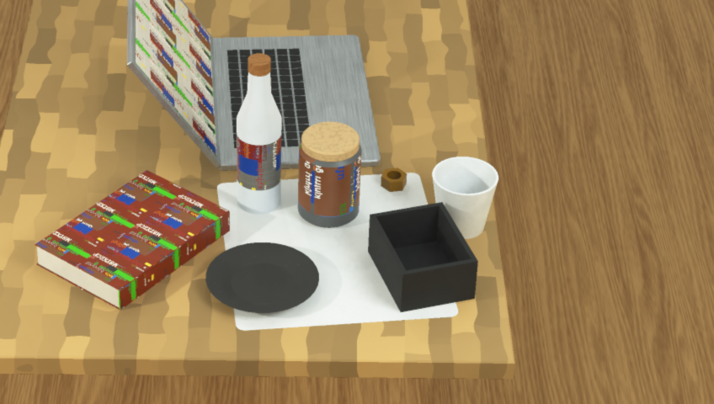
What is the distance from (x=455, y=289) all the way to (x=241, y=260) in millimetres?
288

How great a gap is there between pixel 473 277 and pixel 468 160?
0.20 metres

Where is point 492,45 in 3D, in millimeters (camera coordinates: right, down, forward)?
(296, -341, 4129)

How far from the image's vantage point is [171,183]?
2599mm

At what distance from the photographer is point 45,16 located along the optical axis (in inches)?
118.32

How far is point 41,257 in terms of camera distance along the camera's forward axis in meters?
2.49

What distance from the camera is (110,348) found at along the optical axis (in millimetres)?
2370

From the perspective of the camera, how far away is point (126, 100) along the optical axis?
282.0 cm

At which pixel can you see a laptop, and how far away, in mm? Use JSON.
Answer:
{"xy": [219, 77], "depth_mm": 2856}

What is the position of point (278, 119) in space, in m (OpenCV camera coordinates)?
(-0.105, -0.111, 2.535)

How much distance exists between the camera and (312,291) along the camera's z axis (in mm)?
2449

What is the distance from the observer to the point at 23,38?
408.8 centimetres

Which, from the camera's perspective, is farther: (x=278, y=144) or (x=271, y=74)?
(x=271, y=74)

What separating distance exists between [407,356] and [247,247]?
0.943 ft

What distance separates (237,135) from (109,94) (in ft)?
1.17

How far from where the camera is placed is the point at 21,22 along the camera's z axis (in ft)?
13.59

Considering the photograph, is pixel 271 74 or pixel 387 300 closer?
pixel 387 300

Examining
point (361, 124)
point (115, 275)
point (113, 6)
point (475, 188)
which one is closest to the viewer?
point (115, 275)

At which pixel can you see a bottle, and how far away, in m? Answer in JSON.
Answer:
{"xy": [258, 142], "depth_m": 2.533}
